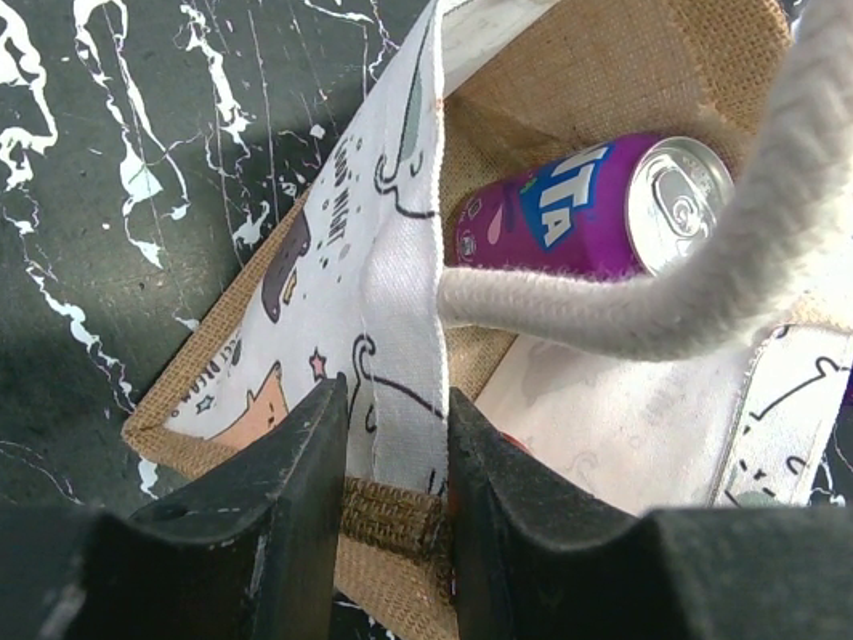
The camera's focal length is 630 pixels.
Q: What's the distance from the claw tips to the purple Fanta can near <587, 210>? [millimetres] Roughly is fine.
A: 110 millimetres.
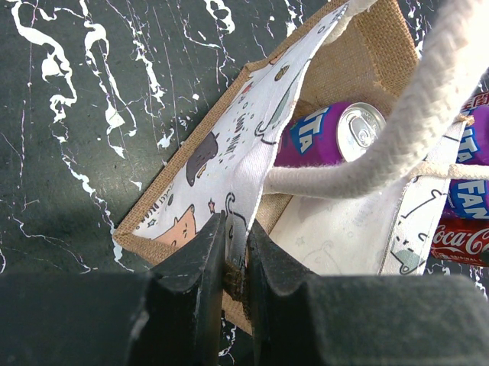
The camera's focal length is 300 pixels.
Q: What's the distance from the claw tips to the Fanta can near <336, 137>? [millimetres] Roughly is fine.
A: 112 millimetres.
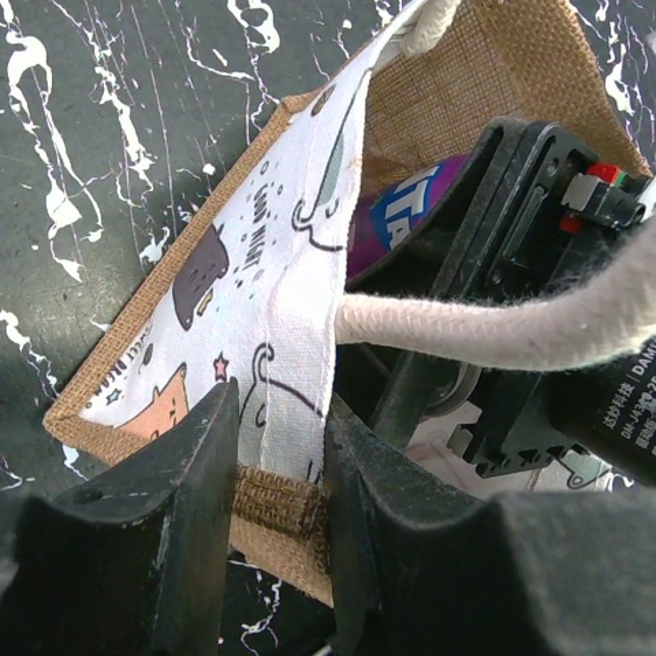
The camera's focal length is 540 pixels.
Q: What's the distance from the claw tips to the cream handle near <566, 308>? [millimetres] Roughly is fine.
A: 85 millimetres.
